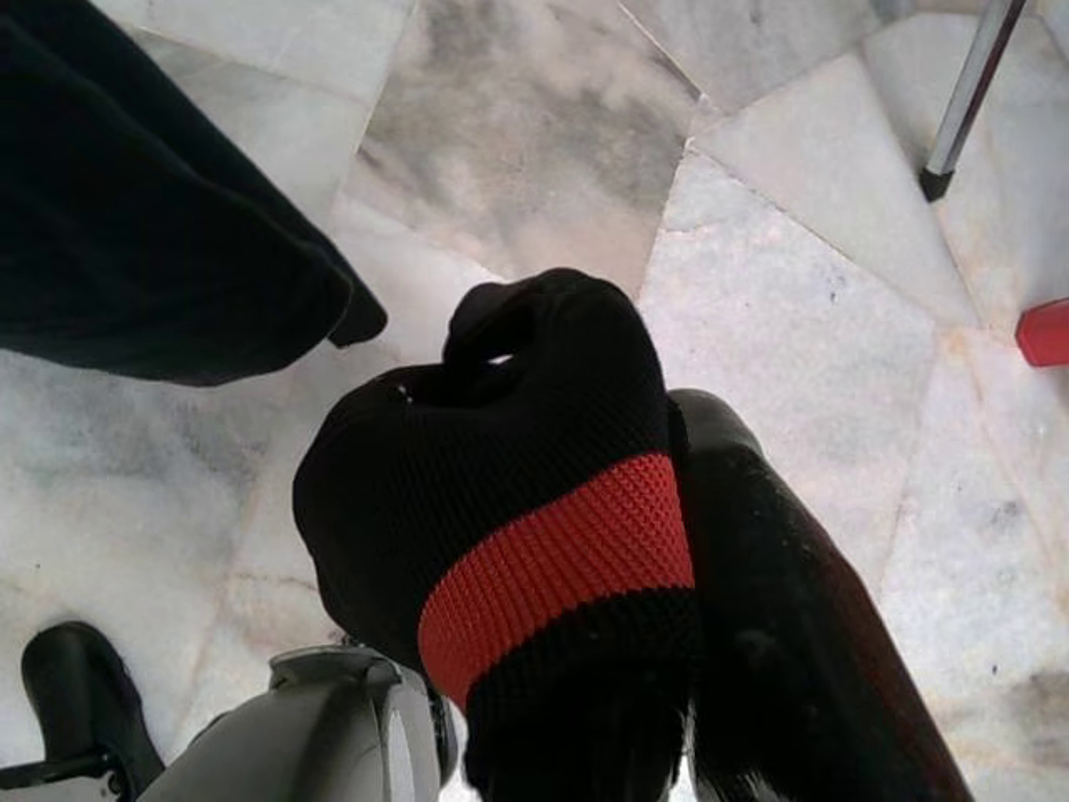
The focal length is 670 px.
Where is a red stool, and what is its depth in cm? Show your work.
Position in the image: (1044, 324)
Endpoints: (1042, 306), (1042, 365)
Size in pixels = 365 - 306 = 59 px
Physical size ~ 6.0 cm
Depth = focal length * physical size / size in pixels = 670 * 6.0 / 59 = 68.1 cm
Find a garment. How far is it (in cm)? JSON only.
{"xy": [488, 513], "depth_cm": 6.1}
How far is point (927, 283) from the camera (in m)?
0.693
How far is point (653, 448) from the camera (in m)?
0.063
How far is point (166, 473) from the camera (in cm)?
56.8
